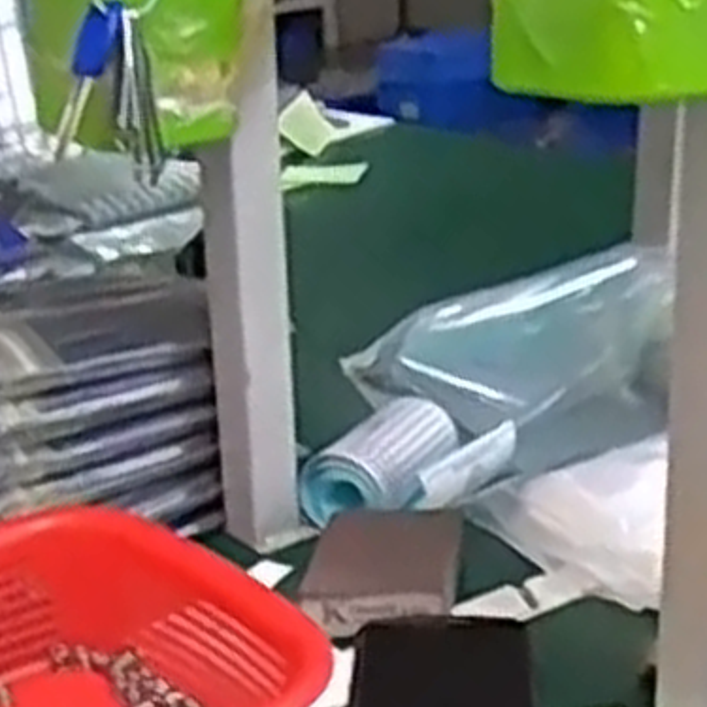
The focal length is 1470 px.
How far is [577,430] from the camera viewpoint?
1008mm

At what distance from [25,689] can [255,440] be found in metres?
0.201

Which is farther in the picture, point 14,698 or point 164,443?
point 164,443

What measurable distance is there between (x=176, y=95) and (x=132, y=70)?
0.141ft

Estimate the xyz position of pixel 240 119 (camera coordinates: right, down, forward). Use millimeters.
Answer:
(-55, -111, 709)

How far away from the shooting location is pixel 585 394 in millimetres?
988

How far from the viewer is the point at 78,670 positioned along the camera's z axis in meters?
0.671

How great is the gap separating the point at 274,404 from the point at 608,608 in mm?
205

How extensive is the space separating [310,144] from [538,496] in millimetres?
1236

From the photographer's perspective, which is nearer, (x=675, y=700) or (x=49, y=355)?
(x=675, y=700)

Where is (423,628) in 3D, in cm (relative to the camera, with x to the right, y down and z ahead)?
(3.3, 12.9, 68.5)

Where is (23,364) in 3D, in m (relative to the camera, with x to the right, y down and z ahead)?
(-0.163, 0.005, 0.715)

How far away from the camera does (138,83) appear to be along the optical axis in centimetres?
63.9

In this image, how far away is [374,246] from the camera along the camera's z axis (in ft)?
6.045

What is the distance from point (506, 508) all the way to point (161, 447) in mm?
188

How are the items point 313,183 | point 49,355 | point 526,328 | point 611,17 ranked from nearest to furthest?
1. point 611,17
2. point 49,355
3. point 526,328
4. point 313,183

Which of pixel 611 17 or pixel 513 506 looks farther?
pixel 513 506

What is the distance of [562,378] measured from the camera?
97.6 cm

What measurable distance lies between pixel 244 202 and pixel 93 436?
0.478 feet

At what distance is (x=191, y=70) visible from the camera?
26.44 inches

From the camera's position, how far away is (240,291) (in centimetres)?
75.5

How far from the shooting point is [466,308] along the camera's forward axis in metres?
0.987

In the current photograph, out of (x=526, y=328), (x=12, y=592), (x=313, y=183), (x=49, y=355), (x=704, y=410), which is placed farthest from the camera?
(x=313, y=183)
